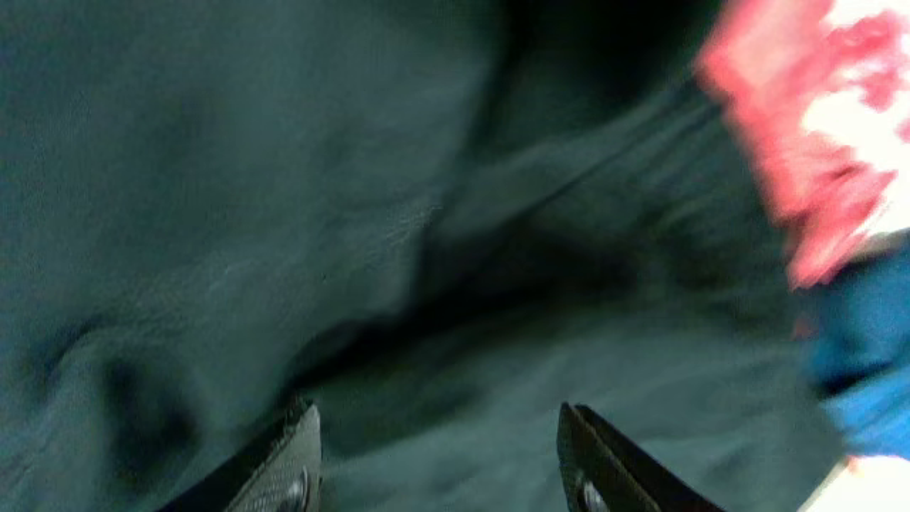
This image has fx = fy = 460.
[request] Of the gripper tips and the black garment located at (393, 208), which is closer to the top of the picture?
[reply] The black garment located at (393, 208) is nearer the top of the picture than the gripper tips.
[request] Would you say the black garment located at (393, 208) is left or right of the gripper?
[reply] Going by the photo, left.
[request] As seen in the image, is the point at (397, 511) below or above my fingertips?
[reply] In the image, the point at (397, 511) is below the fingertips.
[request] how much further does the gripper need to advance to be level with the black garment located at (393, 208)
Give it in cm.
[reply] 7.8 cm from the fingertips.
